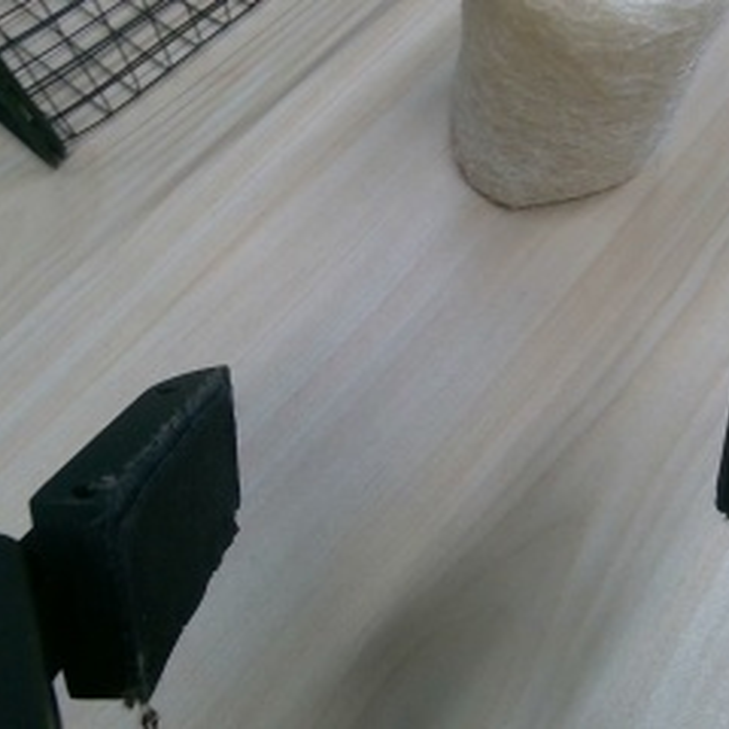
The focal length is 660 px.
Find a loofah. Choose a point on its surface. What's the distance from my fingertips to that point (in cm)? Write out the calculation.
Where the fingertips would meet: pixel (478, 408), depth ≈ 11.4 cm
Loofah: pixel (575, 68), depth ≈ 14.2 cm
Forward = object depth - fingertip depth = 14.2 - 11.4 = 2.8 cm
Right of the fingertips ≈ 2.3 cm
Down from the fingertips ≈ -7.2 cm
Distance = √(forward² + right² + down²) = √(2.8² + 2.3² + (-7.2)²) = 8.1 cm
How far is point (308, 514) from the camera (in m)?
0.163
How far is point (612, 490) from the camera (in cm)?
16.2
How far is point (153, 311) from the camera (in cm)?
18.5
